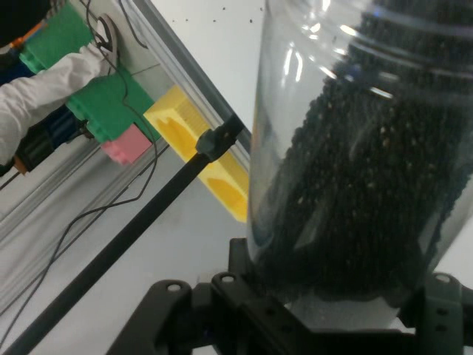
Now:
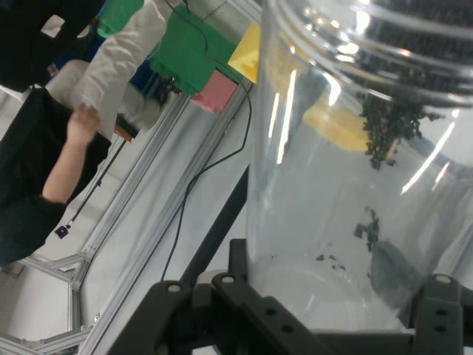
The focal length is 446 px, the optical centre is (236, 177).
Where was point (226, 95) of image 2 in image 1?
[138, 150]
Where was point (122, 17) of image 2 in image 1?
[49, 50]
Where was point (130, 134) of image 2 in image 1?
[26, 167]
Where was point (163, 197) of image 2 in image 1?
[45, 240]
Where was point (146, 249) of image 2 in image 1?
[9, 294]
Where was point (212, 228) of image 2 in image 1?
[84, 271]
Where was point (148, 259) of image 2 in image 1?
[8, 306]
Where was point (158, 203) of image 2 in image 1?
[37, 246]
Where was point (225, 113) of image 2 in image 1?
[133, 167]
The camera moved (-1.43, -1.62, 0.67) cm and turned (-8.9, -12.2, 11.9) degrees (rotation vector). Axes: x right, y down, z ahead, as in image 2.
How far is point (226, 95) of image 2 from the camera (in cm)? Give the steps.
Match in image 1: (138, 150)
Lens distortion: small
Corrected for the turn = (138, 150) rotated by (8.9, 12.2, -11.9) degrees = (223, 92)
Parallax in x = 223 - 226 = -3 px, too small to triangulate
Estimated depth ~ 228.8 cm
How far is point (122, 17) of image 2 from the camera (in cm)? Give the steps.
Match in image 1: (49, 50)
Lens distortion: small
Corrected for the turn = (49, 50) rotated by (8.9, 12.2, -11.9) degrees = (118, 15)
Parallax in x = 118 - 122 = -4 px, too small to triangulate
Estimated depth ~ 206.9 cm
